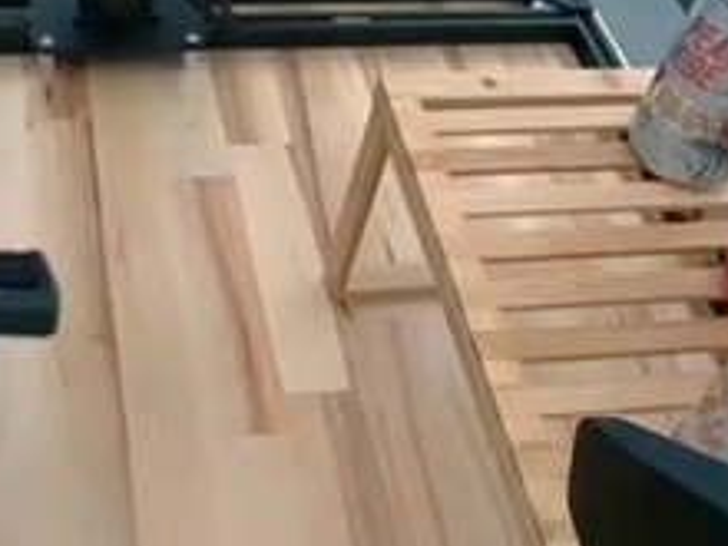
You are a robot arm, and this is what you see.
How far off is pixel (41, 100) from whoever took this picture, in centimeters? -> around 73.5 centimeters
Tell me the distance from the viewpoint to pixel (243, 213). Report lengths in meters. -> around 0.709 meters
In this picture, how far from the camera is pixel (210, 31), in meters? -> around 0.795 meters
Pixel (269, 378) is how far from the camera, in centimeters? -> around 62.9 centimeters
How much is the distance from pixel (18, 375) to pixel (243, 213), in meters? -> around 0.192 meters
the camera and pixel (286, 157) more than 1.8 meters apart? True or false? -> false
